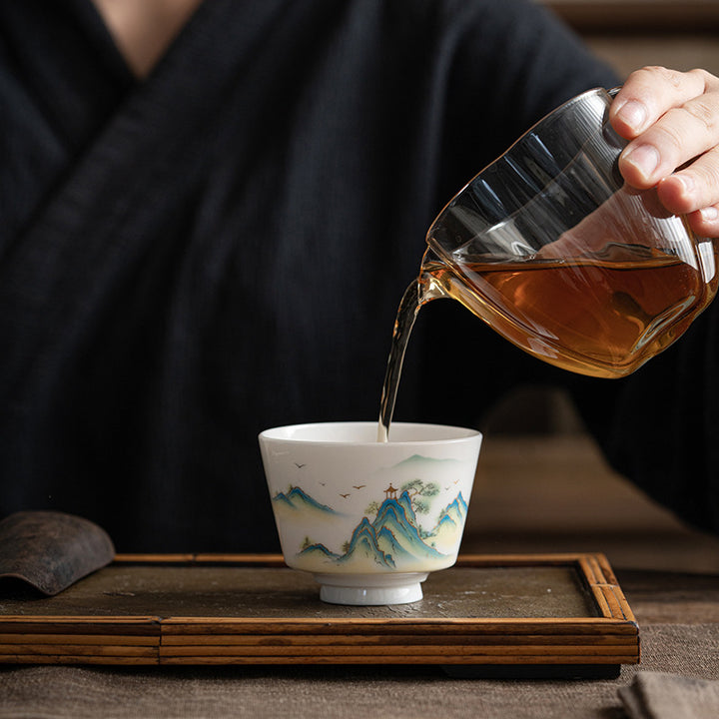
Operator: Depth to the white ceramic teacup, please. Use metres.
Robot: 0.501
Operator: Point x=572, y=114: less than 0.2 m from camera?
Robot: no
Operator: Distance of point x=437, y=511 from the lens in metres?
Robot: 0.508
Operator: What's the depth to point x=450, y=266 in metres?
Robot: 0.502
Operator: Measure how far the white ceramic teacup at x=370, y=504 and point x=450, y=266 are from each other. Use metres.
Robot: 0.086
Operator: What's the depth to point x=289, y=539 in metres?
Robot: 0.516
